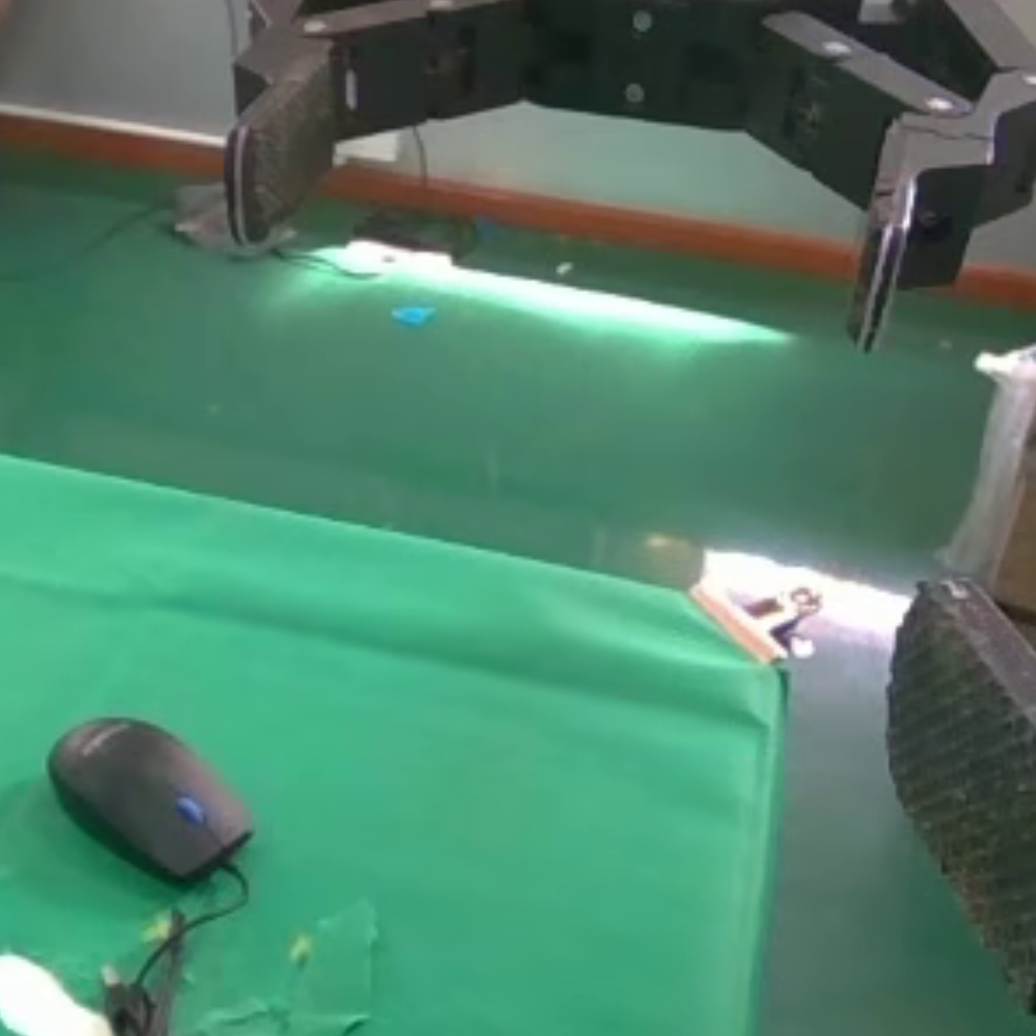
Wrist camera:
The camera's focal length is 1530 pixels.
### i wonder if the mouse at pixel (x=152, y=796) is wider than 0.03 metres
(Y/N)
Y

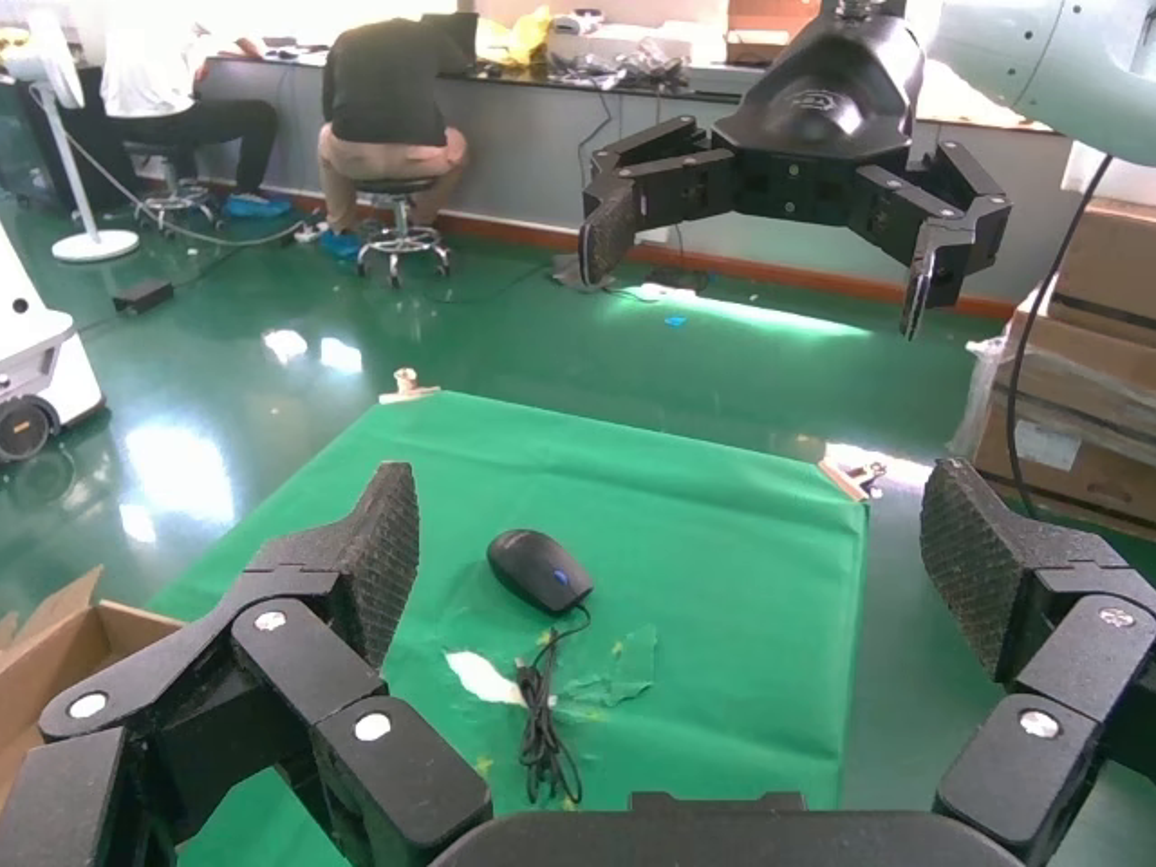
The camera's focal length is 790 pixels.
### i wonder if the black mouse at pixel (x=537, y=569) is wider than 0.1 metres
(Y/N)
N

